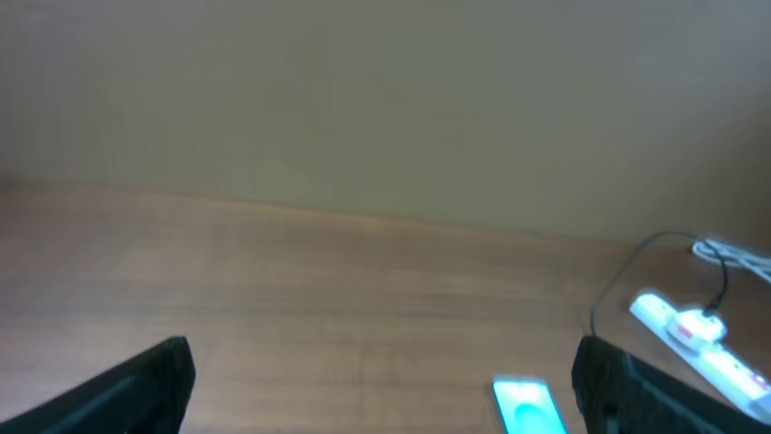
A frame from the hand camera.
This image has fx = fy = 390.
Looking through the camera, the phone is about 16.5 inches away.
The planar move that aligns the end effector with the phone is 6.0 inches right and 11.7 inches down.
